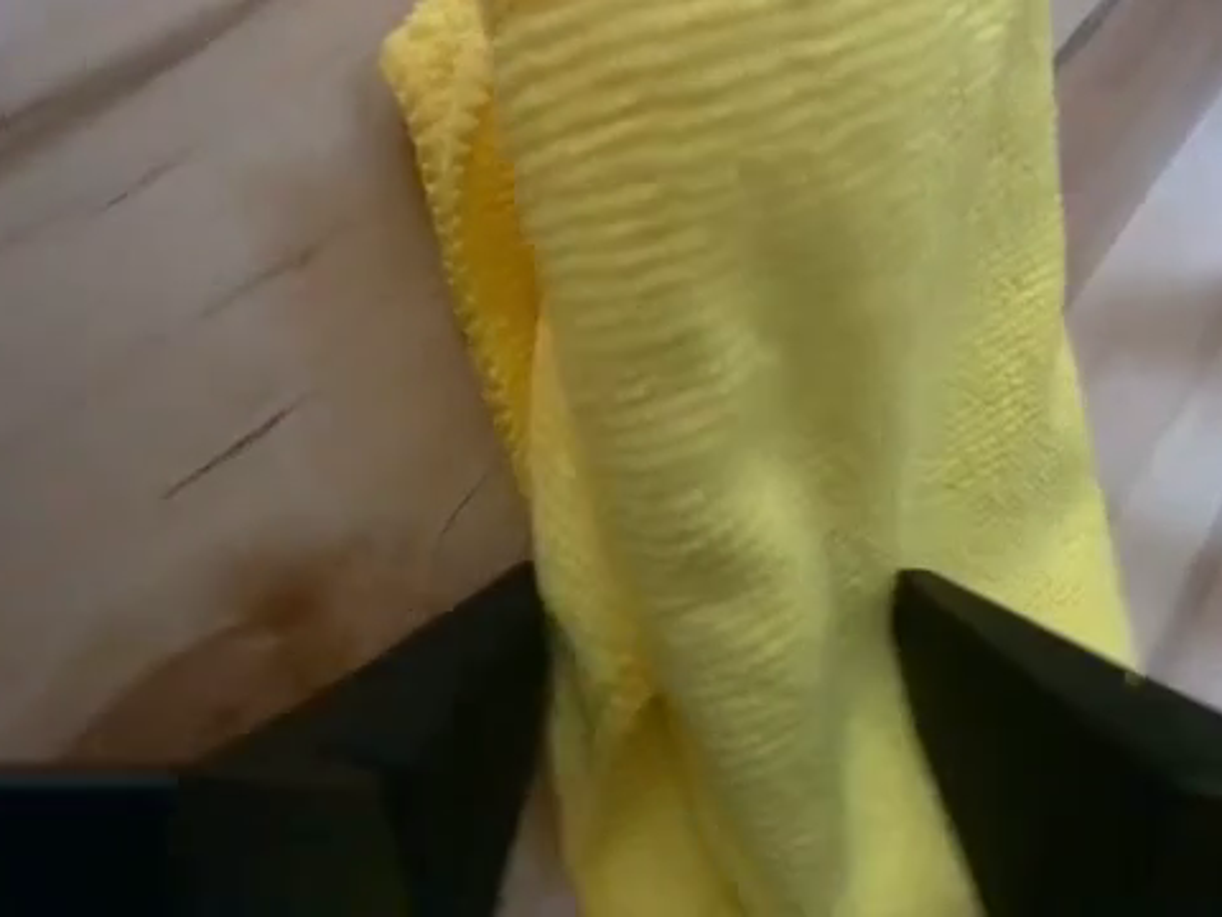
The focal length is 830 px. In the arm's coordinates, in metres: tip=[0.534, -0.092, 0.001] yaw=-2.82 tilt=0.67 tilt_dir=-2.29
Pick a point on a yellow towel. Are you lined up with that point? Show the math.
Yellow towel: at (744, 187)
Where the gripper would land if lowered straight down: (738, 609)
Gap right in the picture: about -0.017 m
Gap up in the picture: about 0.048 m
Picture right, in the arm's axes = (cos(yaw), sin(yaw)) = (cos(-2.82), sin(-2.82)) = (-0.949, -0.316)
Picture up, in the arm's axes = (-sin(yaw), cos(yaw)) = (0.316, -0.949)
Move = gap right * picture right + gap up * picture up = -0.017 * (-0.949, -0.316) + 0.048 * (0.316, -0.949) = (0.031, -0.040) m
New position = tip + move = (0.534, -0.092) + (0.031, -0.040) = (0.565, -0.132) m
Length of the move = sqrt(0.031^2 + (-0.040)^2) = 0.051 m
Lined up (within 0.02 m)? 0.051 >= 0.02, so no
